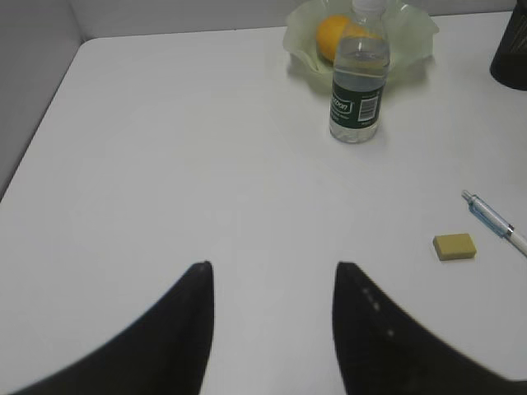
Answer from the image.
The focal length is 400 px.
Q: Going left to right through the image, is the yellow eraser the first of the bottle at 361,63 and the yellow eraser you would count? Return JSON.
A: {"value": "no"}
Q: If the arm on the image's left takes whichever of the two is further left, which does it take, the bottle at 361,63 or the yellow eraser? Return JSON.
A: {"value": "the bottle"}
